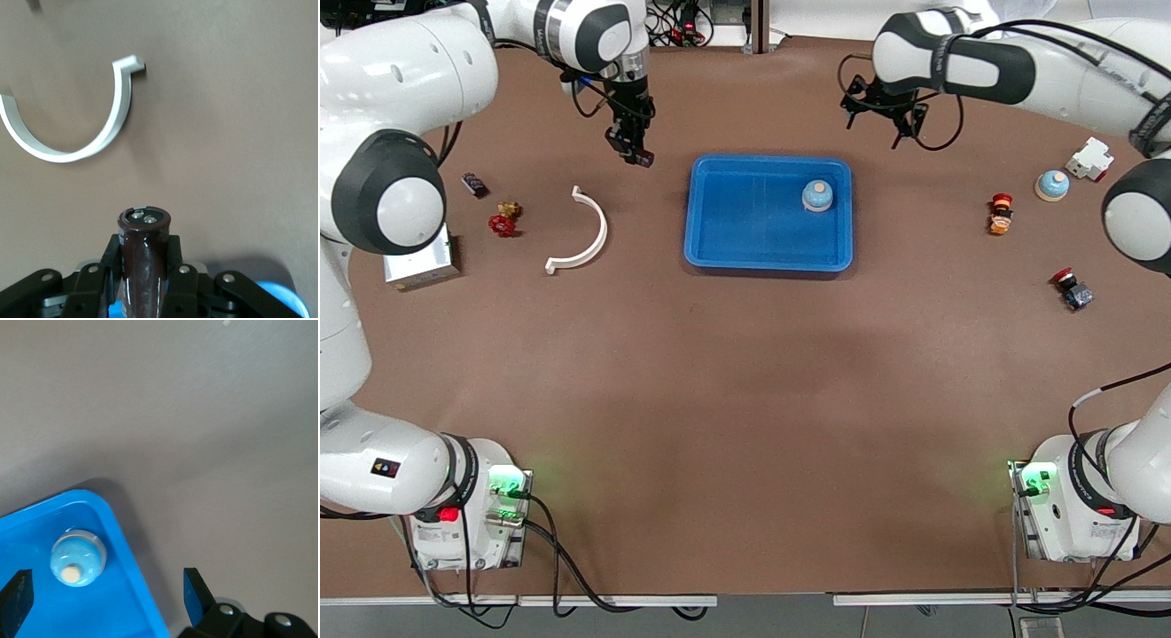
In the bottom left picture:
1. Is the bell at <77, 558> right of the gripper or left of it?
The side of the gripper that the bell at <77, 558> is on is the left.
2. How far in the gripper's pointing direction does the bell at <77, 558> lie beyond the fingertips? Roughly is fine.
Along the tool axis, the bell at <77, 558> sits beyond the tool tip by 109 millimeters.
